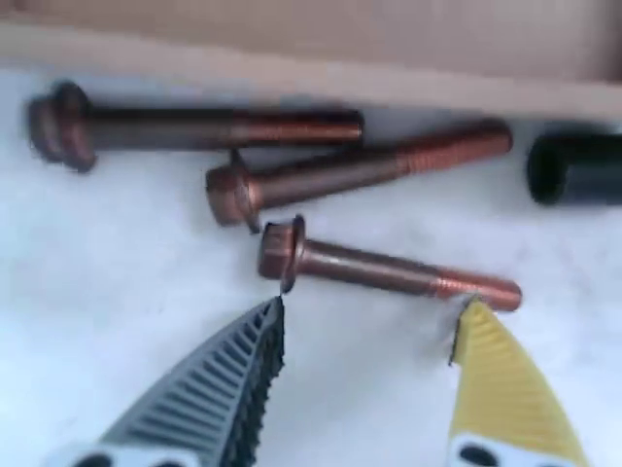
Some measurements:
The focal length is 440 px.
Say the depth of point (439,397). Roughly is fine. 140 mm
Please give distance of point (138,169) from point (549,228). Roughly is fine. 109 mm
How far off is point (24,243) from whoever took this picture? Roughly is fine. 119 mm
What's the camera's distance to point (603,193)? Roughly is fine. 107 mm
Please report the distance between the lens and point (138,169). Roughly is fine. 112 mm
